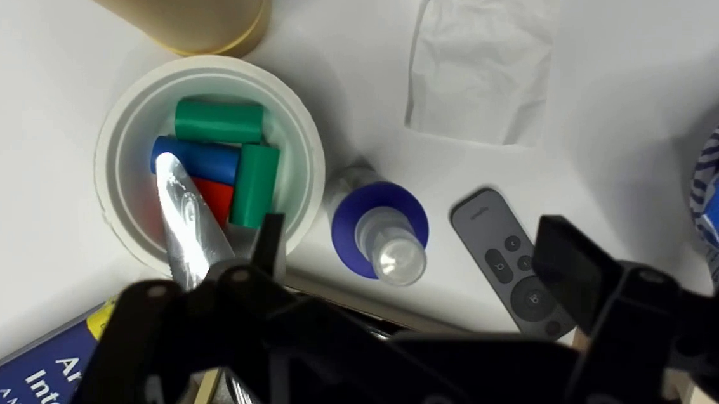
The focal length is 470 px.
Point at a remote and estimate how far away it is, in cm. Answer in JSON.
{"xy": [491, 233], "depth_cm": 37.7}
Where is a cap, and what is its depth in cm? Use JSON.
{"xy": [399, 261], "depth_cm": 18.8}
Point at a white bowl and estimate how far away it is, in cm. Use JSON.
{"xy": [113, 207], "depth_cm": 31.4}
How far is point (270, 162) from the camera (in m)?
0.344
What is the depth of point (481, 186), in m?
0.378
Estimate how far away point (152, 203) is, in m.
0.339
